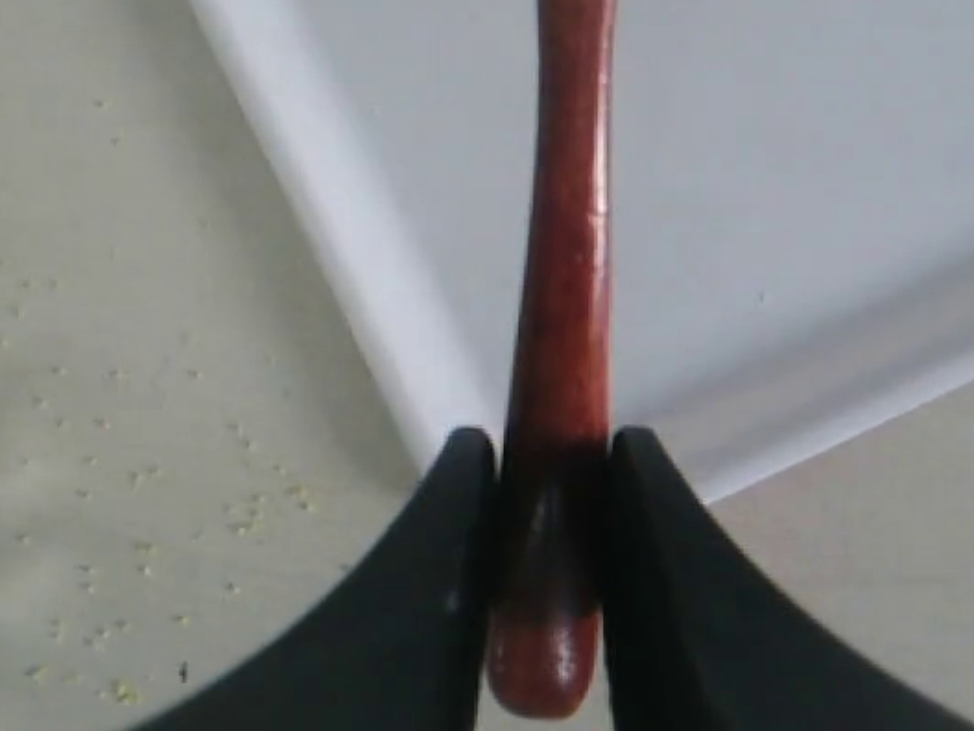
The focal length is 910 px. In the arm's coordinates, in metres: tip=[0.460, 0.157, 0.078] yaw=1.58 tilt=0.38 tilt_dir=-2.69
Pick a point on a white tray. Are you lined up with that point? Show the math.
White tray: pixel (880, 167)
Spot straight below the gripper: (551, 494)
Error right in the picture: about 0.055 m
Error up in the picture: about 0.049 m
Picture right, in the arm's axes = (cos(yaw), sin(yaw)) = (cos(1.58), sin(1.58)) = (-0.009, 1.000)
Picture up, in the arm's axes = (-sin(yaw), cos(yaw)) = (-1.000, -0.009)
Move = error right * picture right + error up * picture up = 0.055 * (-0.009, 1.000) + 0.049 * (-1.000, -0.009) = (-0.049, 0.055) m
Target = tip + move = (0.460, 0.157) + (-0.049, 0.055) = (0.411, 0.212) m
Length of the move = sqrt((-0.049)^2 + 0.055^2) = 0.074 m
Lined up (within 0.02 m)? 0.074 >= 0.02, so no
